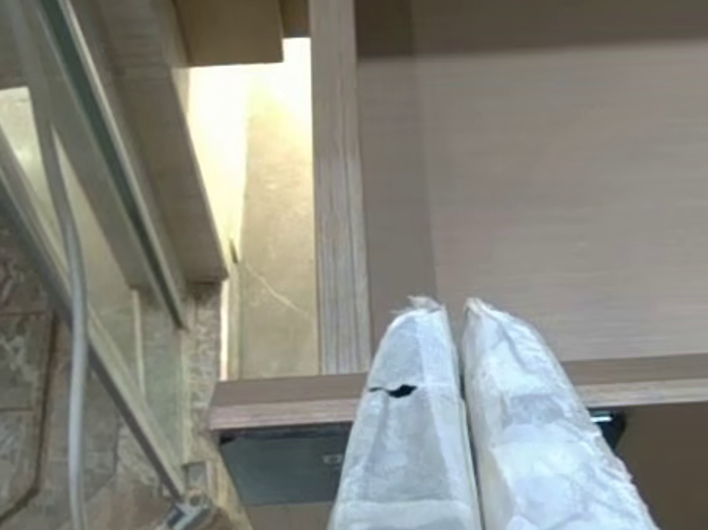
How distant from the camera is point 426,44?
51.1 centimetres

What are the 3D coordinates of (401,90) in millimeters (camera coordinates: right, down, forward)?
(21, -81, 497)

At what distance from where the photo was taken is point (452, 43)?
51.2 cm

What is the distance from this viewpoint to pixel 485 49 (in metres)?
0.509

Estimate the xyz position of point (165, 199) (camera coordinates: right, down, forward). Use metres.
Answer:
(-0.107, -0.035, 0.586)

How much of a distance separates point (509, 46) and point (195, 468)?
0.936 feet

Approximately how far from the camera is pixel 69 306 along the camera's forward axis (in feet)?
1.320

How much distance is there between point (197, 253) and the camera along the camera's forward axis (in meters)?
0.629

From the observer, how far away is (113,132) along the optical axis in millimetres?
504

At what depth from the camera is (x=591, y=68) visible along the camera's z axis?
0.501 metres

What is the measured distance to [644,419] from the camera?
254 mm

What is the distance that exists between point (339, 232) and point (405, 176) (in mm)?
149

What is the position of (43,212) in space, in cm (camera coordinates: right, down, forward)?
(-11.4, -1.8, 37.9)

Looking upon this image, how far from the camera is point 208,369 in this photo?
2.047 feet
